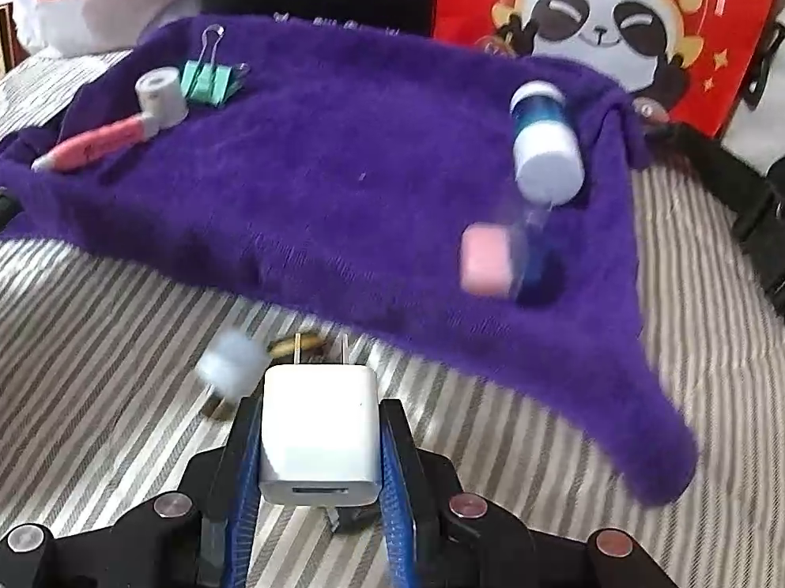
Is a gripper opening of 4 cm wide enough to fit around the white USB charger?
yes
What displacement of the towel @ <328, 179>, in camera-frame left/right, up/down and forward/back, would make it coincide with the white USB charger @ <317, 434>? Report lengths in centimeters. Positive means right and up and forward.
-0.5, -8.9, -14.9
